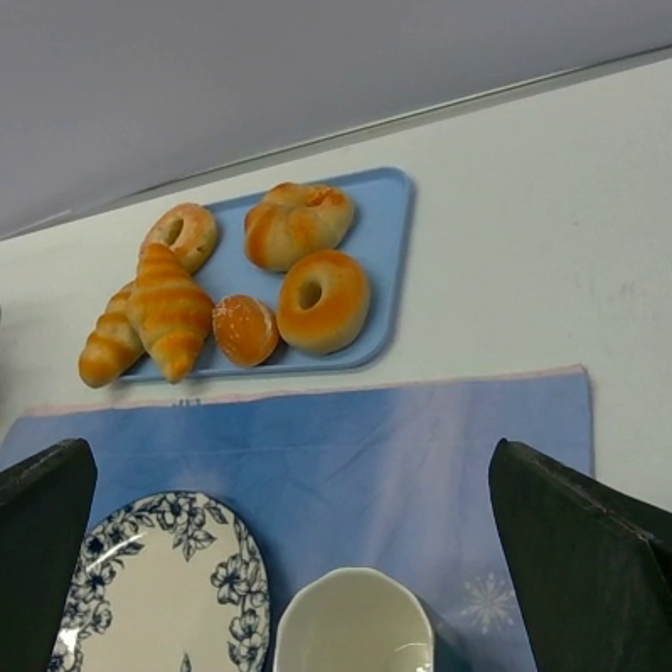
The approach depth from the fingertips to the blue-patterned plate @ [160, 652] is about 7.1cm.
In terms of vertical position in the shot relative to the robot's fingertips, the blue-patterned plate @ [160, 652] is further down.
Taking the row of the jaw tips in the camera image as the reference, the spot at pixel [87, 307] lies above it.
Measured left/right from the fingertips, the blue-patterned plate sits 9.2cm left.
